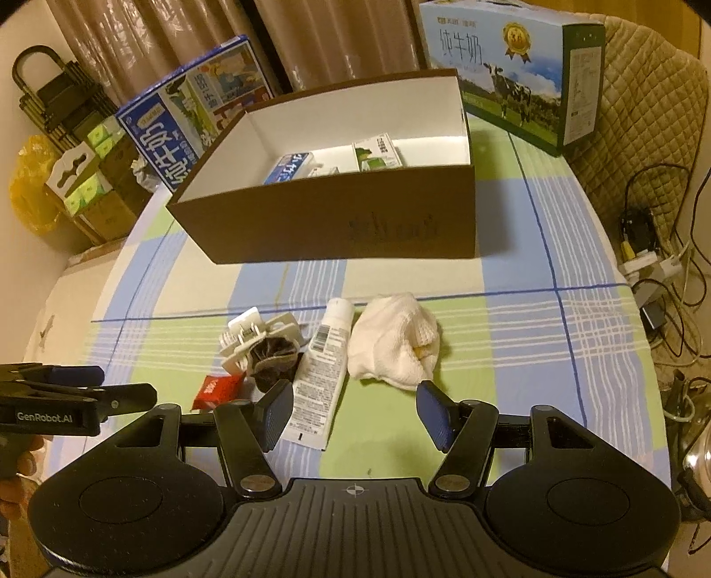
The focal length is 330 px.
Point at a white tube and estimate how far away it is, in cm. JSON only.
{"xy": [319, 378], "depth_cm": 29.2}
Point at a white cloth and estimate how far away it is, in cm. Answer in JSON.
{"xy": [393, 346], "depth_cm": 24.5}
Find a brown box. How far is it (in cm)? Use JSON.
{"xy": [416, 209], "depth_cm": 28.7}
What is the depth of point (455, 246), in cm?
32.0
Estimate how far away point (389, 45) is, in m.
1.099
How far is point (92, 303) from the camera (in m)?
1.011
